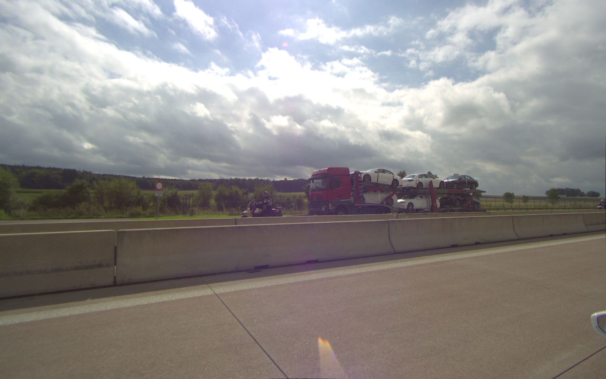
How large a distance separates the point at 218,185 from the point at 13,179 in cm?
3448

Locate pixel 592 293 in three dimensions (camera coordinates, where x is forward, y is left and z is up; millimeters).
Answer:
(4827, -4461, -1516)

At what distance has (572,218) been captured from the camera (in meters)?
13.7

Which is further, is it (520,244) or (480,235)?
(480,235)

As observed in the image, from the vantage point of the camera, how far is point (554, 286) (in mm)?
5139

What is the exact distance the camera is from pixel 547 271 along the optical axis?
6.16 metres

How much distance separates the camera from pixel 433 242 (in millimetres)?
8694

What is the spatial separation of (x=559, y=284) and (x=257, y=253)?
17.5 feet

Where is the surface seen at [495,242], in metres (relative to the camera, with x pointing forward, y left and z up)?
(9.70, -5.93, -1.51)

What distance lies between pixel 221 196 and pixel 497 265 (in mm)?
68532

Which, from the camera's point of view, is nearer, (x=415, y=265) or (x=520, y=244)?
(x=415, y=265)

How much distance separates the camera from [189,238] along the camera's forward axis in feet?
18.1

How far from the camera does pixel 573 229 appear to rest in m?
13.3

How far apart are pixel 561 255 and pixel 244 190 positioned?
6922cm

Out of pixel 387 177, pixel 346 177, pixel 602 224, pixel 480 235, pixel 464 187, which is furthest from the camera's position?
pixel 464 187

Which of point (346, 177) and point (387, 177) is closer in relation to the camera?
point (346, 177)

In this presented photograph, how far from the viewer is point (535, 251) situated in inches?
328

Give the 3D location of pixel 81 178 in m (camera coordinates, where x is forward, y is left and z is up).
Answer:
(56.43, 40.65, 2.30)

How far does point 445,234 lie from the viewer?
913cm

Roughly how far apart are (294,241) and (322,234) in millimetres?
734

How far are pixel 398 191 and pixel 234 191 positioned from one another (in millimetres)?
52245

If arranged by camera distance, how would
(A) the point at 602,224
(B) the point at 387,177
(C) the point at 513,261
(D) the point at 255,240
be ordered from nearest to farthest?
(D) the point at 255,240 < (C) the point at 513,261 < (A) the point at 602,224 < (B) the point at 387,177

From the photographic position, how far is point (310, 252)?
6.73 metres
